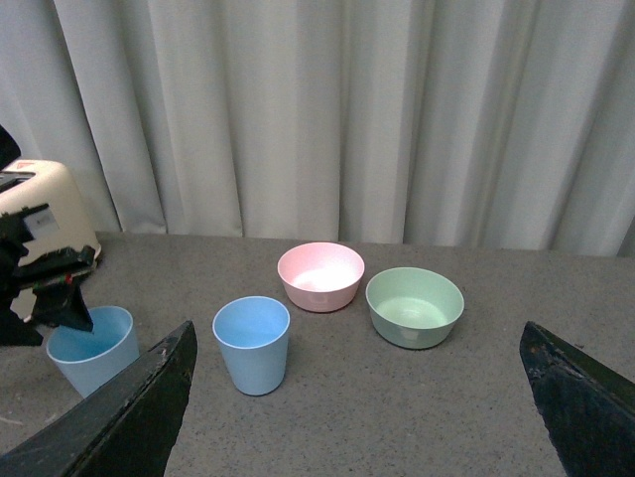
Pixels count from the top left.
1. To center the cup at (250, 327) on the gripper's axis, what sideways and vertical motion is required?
8.3 cm to the left, then 22.6 cm down
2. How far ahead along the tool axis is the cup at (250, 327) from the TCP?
25.2 cm
